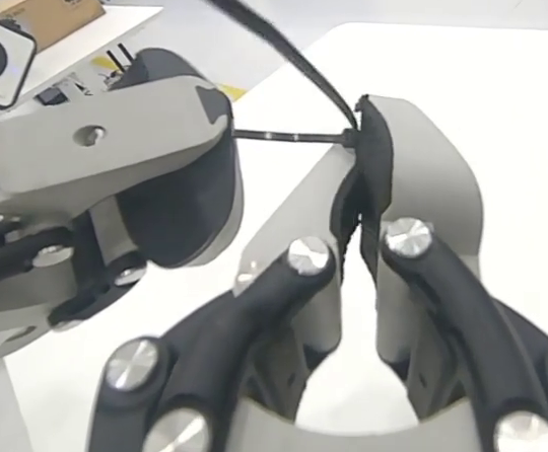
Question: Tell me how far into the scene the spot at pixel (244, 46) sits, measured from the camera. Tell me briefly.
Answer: Approximately 2285 mm.

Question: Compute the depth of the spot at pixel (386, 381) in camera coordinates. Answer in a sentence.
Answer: It's about 291 mm away.

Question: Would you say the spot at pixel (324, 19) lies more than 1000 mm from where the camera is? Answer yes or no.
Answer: Yes.

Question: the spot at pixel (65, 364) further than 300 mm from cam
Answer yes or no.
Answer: Yes.

